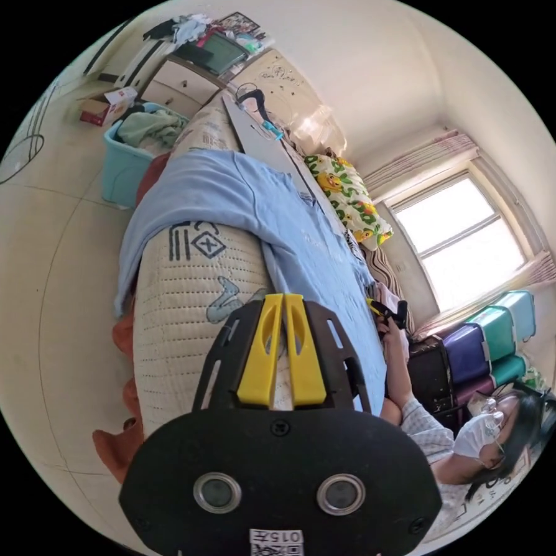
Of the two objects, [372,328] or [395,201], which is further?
[395,201]

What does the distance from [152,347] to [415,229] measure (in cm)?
273.3

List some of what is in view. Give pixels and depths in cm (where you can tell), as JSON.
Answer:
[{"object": "person", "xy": [475, 434]}, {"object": "teal basket", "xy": [124, 170]}, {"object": "quilted bed cover", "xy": [189, 297], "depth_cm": 14.7}, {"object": "window", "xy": [459, 238]}, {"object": "duck-print pillow", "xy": [347, 201], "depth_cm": 144.9}, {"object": "blue long sleeve", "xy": [276, 222], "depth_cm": 29.8}]

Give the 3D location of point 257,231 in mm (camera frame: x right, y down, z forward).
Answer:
(-28, -62, 230)

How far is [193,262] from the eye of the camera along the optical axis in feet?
0.543

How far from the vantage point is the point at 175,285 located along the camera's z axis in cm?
14.8

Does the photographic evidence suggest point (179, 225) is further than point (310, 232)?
No

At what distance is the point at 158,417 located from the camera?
0.095m

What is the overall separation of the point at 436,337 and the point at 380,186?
1936 mm

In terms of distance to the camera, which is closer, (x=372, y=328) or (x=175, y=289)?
(x=175, y=289)

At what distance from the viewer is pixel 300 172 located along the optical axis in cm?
97.4

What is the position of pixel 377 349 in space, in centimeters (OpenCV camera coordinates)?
(33.9, 23.7, 50.1)

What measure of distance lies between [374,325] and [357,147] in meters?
2.693

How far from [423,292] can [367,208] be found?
1150 millimetres

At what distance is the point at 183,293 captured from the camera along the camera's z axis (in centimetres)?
14.7

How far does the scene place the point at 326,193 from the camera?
1.466 meters

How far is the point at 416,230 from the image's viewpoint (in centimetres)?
186.3

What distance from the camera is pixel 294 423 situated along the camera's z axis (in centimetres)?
4.3
